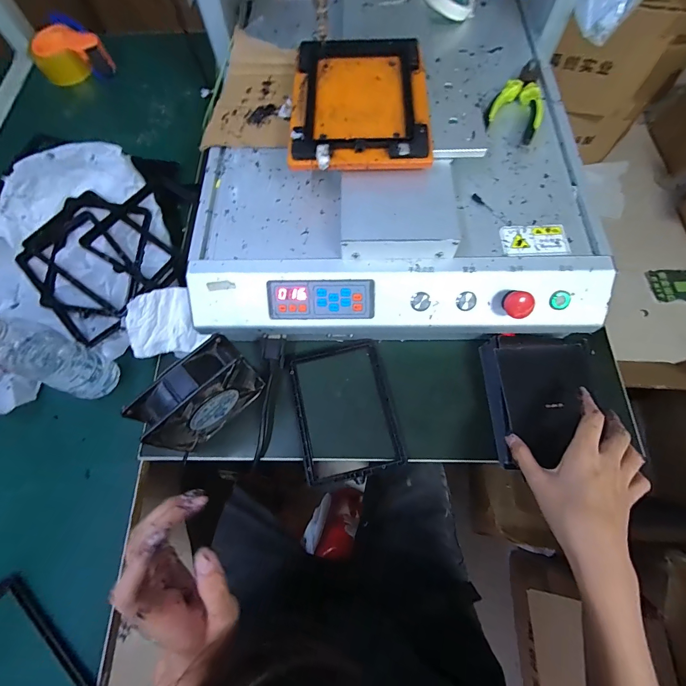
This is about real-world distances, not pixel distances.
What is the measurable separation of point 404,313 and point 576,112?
1.378m

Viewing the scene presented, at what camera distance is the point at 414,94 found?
15.27 inches

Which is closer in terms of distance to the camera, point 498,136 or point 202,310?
point 202,310

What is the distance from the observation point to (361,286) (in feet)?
1.235

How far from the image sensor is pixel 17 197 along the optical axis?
0.467m

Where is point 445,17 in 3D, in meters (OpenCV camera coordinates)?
(0.150, -0.475, 0.510)

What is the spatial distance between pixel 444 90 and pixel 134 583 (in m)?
0.542

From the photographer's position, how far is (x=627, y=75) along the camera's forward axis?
112.3 cm

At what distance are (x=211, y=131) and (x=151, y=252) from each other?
0.621 ft

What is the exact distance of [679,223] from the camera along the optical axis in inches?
56.18

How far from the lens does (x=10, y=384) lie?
1.444 ft

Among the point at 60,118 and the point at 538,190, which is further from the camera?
the point at 60,118

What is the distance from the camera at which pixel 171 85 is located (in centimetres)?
67.1

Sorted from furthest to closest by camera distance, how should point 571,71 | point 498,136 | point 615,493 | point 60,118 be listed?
point 571,71 → point 60,118 → point 498,136 → point 615,493

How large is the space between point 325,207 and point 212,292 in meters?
0.162

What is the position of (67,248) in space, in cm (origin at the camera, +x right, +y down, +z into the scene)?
(-38.7, -13.3, 49.0)

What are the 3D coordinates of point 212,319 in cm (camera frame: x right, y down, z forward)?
(-14.8, -2.6, 39.5)

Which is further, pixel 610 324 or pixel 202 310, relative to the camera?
pixel 610 324

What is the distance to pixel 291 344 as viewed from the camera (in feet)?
1.565

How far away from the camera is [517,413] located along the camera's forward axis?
1.270 ft

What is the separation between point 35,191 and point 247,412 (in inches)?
16.56

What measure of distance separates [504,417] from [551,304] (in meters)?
0.135

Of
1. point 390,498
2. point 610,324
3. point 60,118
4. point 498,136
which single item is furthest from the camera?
point 610,324
